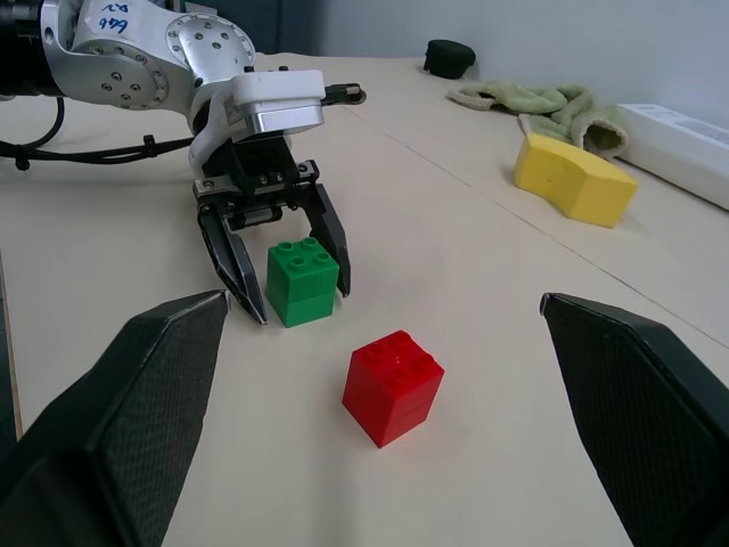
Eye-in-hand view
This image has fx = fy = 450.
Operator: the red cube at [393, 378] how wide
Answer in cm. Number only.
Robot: 4.6
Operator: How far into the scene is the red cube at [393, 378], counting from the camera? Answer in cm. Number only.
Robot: 19.0
